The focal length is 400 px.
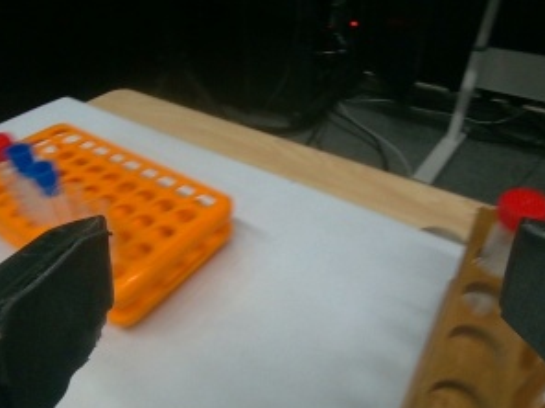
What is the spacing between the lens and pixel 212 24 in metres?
1.51

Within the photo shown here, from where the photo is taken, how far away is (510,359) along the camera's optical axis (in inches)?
6.68

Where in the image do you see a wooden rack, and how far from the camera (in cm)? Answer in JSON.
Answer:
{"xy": [474, 366], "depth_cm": 16.8}

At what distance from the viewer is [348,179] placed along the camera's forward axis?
455 mm

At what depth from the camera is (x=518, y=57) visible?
54.26 inches

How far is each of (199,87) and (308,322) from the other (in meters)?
1.47

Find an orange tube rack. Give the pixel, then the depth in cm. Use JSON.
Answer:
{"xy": [124, 210], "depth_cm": 31.3}

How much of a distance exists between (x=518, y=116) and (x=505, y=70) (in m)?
0.45

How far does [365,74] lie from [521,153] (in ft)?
2.90

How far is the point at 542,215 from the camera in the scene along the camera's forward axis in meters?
0.17

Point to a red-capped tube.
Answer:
(520, 210)

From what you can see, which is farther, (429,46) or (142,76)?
(429,46)

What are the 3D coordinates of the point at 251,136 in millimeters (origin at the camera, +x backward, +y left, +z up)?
(-531, 28, 89)

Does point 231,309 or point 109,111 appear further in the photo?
point 109,111

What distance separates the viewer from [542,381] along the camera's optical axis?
0.556ft

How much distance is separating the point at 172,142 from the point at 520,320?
1.463ft

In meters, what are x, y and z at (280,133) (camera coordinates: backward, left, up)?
(-1.741, -0.035, 0.307)

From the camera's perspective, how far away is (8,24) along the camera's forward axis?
1.03 m

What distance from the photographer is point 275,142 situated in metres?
0.52

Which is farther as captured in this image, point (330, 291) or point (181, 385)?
point (330, 291)
